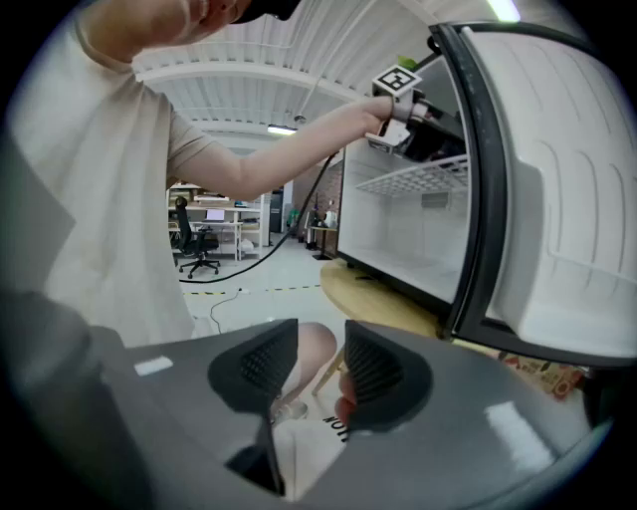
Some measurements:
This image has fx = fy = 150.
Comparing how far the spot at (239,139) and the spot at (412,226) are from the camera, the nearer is the spot at (412,226).
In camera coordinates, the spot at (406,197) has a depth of 0.476 meters.
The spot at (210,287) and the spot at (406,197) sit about 2.117 meters from each other.
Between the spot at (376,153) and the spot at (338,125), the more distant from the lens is the spot at (376,153).
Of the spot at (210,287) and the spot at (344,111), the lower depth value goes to the spot at (344,111).
